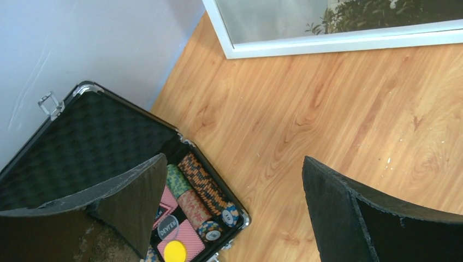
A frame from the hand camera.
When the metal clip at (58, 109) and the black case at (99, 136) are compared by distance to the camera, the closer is the metal clip.
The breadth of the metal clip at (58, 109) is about 3.3cm.
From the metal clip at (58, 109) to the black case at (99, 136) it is 7.9cm.
